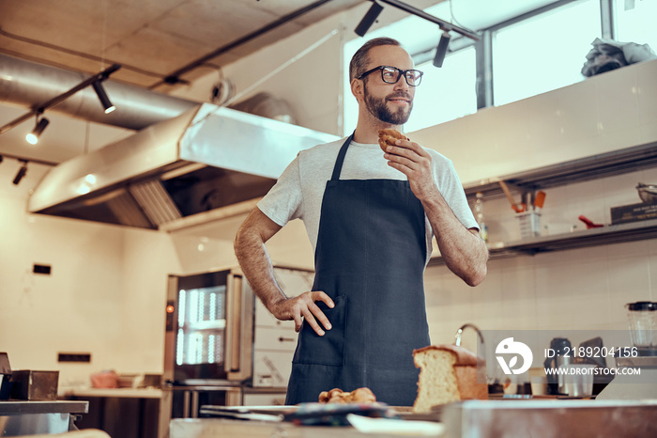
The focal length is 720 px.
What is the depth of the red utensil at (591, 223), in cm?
361.9
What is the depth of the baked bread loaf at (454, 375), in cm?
114.3
